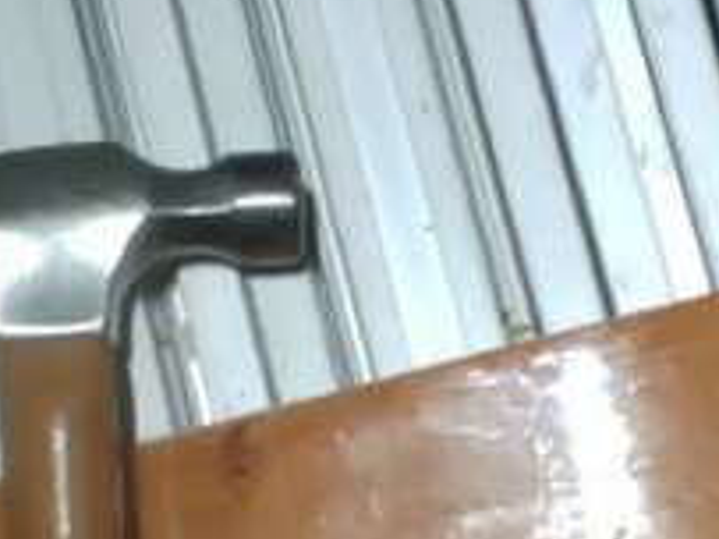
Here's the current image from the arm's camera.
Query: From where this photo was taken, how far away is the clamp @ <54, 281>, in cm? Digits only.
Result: 39
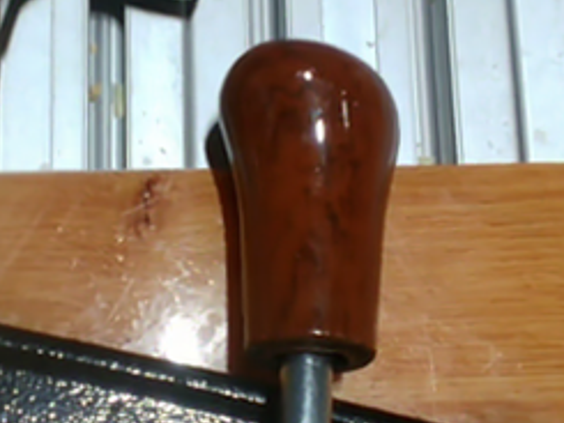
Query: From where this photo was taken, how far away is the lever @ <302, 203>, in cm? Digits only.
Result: 24
